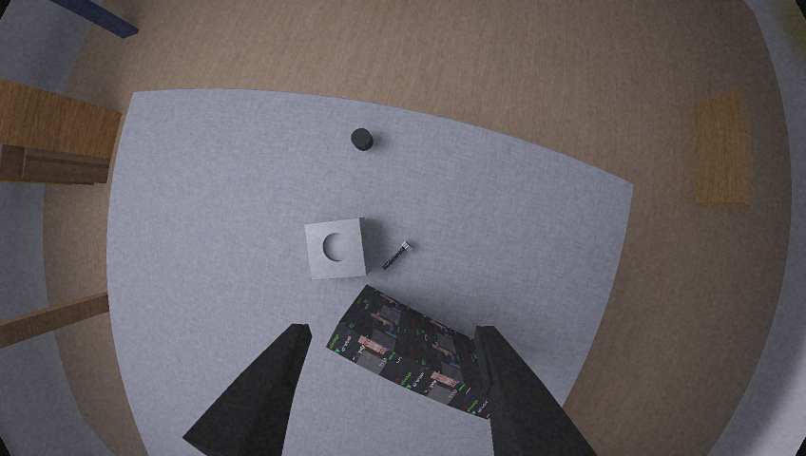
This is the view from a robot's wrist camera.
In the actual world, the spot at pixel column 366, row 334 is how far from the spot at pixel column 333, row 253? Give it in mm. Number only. 128
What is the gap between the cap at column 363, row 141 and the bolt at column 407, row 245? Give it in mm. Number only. 119
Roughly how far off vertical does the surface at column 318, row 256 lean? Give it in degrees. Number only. 89
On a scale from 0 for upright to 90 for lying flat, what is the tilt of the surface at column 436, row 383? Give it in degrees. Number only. 90
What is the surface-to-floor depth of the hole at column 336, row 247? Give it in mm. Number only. 8
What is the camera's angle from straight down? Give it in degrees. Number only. 4
